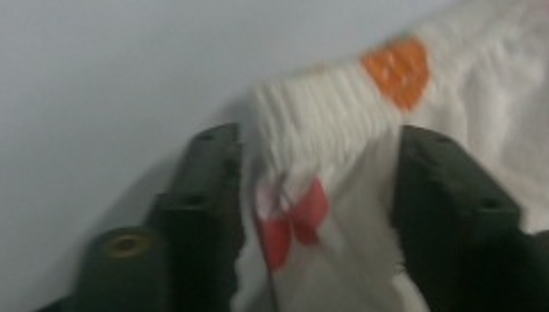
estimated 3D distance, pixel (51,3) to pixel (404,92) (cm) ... 9.0
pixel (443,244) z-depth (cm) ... 8.1
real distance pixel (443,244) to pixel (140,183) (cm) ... 6.5
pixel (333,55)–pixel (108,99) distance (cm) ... 5.5
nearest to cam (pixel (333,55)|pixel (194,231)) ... pixel (194,231)
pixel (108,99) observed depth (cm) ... 11.5
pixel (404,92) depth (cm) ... 12.0
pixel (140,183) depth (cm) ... 11.0
